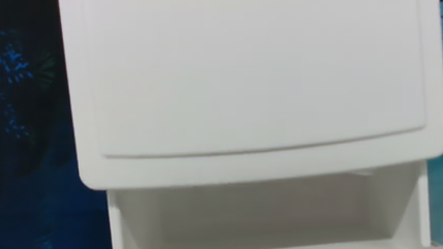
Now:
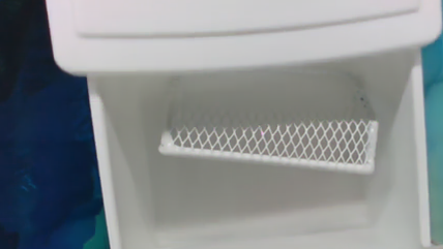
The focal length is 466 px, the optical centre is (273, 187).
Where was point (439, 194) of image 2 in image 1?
out of view
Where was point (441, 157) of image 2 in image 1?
out of view
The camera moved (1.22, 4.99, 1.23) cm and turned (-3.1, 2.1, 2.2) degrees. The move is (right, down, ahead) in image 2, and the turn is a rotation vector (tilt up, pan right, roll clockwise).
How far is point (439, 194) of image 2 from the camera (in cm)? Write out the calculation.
Same point in image 1: out of view, so can't triangulate
Depth ~ 41.1 cm
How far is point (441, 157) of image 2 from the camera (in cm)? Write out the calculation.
Same point in image 1: out of view, so can't triangulate
Depth ~ 40.6 cm
